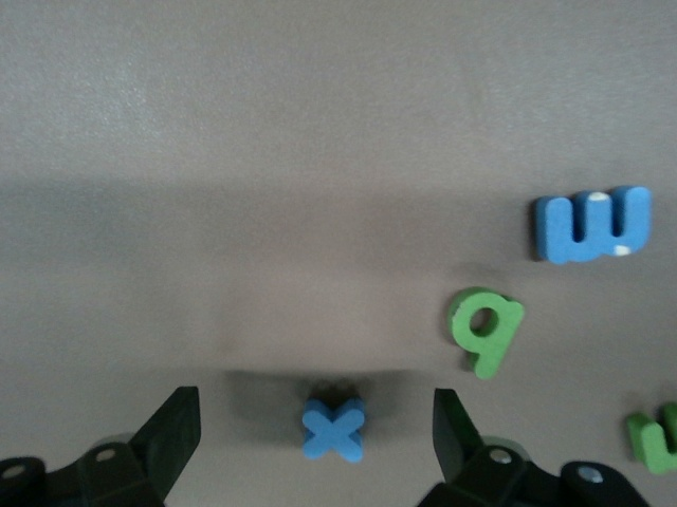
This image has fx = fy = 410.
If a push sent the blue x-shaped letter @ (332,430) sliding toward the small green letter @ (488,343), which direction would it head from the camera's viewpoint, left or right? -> right
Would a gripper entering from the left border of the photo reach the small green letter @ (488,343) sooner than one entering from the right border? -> no
